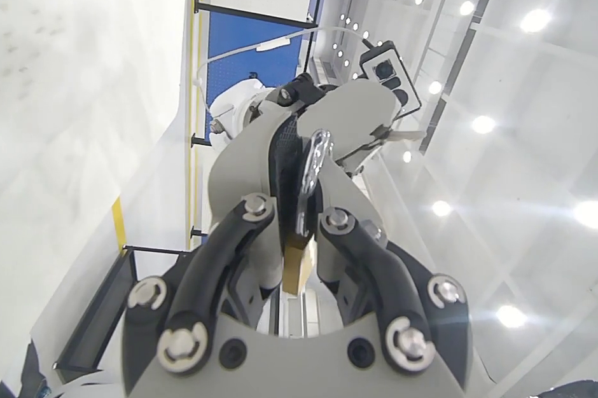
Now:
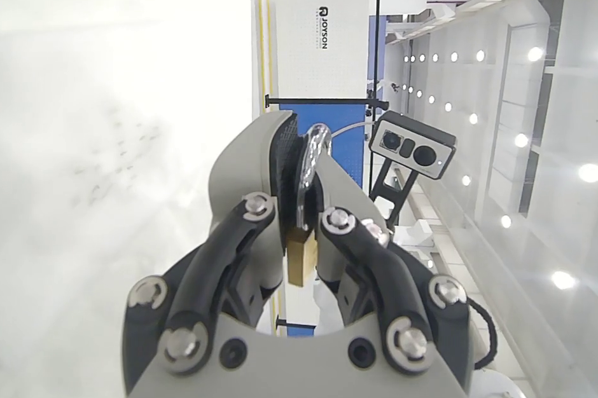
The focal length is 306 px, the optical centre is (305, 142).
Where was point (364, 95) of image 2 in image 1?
[303, 18]
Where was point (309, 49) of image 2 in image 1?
out of view
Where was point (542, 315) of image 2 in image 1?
[419, 234]
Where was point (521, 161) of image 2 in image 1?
[430, 106]
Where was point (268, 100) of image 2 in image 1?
[197, 4]
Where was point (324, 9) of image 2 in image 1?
out of view
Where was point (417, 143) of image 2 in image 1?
moved
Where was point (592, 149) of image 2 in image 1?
[490, 105]
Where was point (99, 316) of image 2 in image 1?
out of view
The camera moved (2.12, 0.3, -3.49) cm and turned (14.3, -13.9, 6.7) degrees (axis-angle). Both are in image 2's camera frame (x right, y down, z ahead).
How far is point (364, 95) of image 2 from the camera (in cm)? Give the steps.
Same point in image 1: (303, 18)
Lens distortion: small
Without the rotation = (303, 18) rotated by (-14.3, 13.9, -6.7) degrees = (367, 95)
Parallax in x = 367 - 364 = 3 px, too small to triangulate
Estimated depth ~ 309.4 cm
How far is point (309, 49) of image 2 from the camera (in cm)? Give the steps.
Same point in image 1: out of view, so can't triangulate
Estimated depth ~ 307.7 cm
